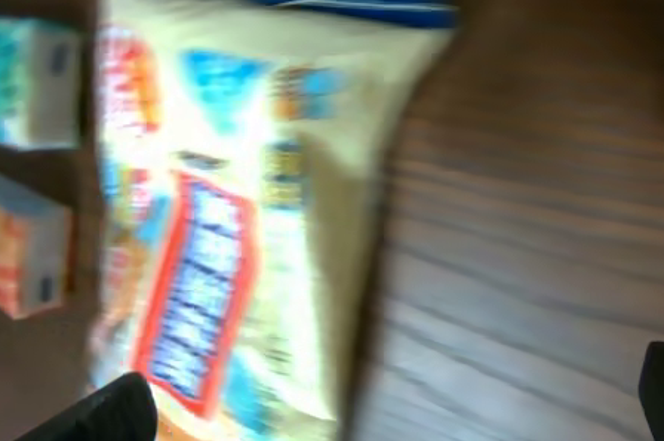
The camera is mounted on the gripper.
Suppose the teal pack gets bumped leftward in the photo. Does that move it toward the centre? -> No.
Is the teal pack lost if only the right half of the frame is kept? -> Yes.
